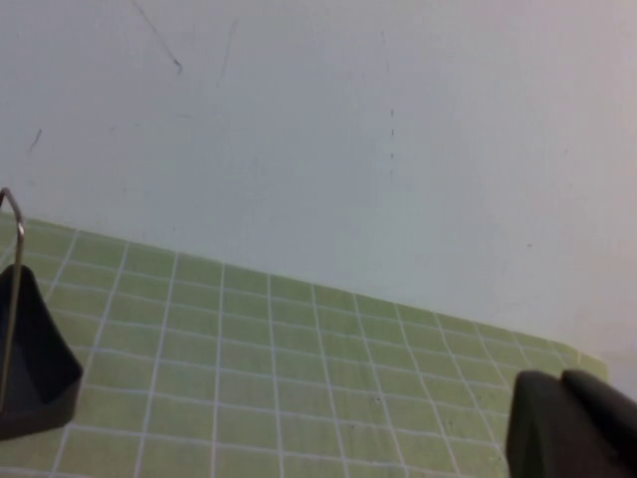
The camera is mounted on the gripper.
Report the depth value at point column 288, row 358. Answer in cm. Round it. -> 53 cm
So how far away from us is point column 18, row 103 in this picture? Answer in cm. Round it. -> 53 cm
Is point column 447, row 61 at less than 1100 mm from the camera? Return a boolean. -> true
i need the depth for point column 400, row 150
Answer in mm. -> 584 mm
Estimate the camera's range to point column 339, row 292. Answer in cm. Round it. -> 65 cm
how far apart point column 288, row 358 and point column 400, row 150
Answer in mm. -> 225 mm
